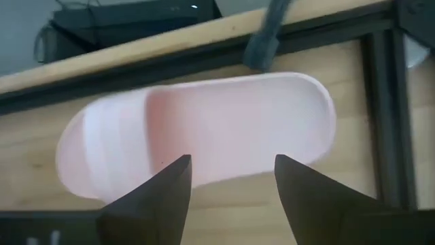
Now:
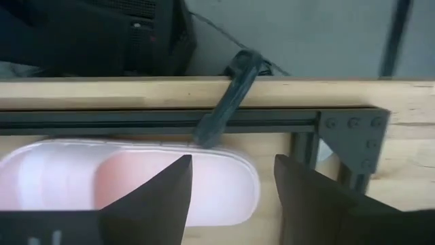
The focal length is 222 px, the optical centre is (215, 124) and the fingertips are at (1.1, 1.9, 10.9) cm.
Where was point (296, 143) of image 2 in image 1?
[371, 52]
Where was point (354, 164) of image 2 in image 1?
out of view
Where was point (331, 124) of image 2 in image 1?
[416, 6]
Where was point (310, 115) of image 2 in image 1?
[383, 6]
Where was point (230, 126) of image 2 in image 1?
[283, 42]
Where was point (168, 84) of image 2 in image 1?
[212, 24]
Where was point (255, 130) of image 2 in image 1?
[314, 43]
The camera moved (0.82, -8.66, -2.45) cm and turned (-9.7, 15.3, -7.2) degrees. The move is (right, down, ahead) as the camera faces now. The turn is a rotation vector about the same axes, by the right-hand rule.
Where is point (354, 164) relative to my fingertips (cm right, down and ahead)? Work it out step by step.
Match in image 1: out of view, so can't triangulate
Depth ~ 21.6 cm
Right of the camera ~ 13.7 cm
Down from the camera ~ 4.0 cm
Offset = (right, down, depth) - fingertips = (13.7, 4.0, 21.6) - (1.1, 1.9, 10.9) = (12.6, 2.1, 10.7) cm
Between the fingers? no
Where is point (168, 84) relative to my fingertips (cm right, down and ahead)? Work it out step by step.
Match in image 1: (212, 24)
Lens distortion: small
Without the rotation = (212, 24) rotated by (9.7, -15.3, 7.2) degrees = (165, -34)
Parallax in y = -34 - 84 = -118 px
Pixels from centre = -34 - 124 = -158 px
Depth = (focal length * move down - pixels from centre * move ahead) / parallax = (222 * (-8.66) - (-158) * (-2.45)) / (-118) = (-1922.52 - 387.1) / (-118) = -2309.62 / (-118) = 19.6 cm
Right of the camera = (x - centre x) * depth / focal length = (168 - 215) * 19.6 / 222 = -4.1 cm
Down from the camera = (y - centre y) * depth / focal length = (84 - 124) * 19.6 / 222 = -3.5 cm
Offset = (right, down, depth) - fingertips = (-4.1, -3.5, 19.6) - (1.1, 1.9, 10.9) = (-5.2, -5.4, 8.7) cm
Between the fingers? no
